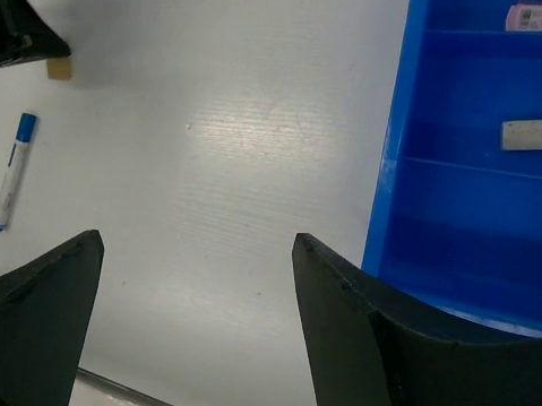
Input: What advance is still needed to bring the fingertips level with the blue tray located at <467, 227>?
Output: 107mm
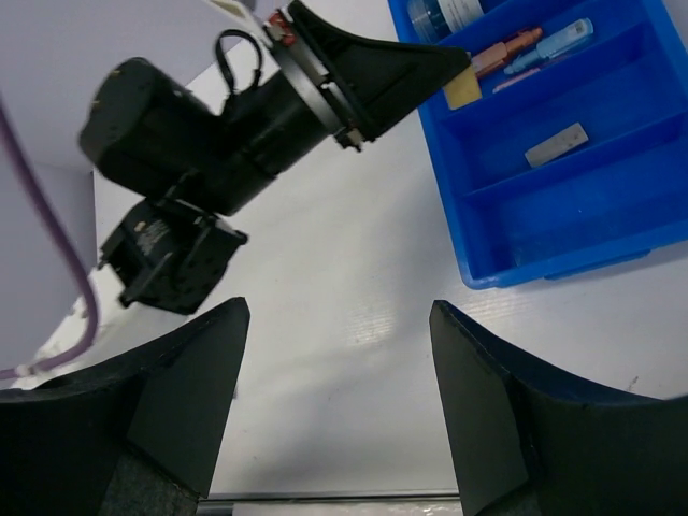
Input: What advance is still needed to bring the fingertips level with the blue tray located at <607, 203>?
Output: 202mm
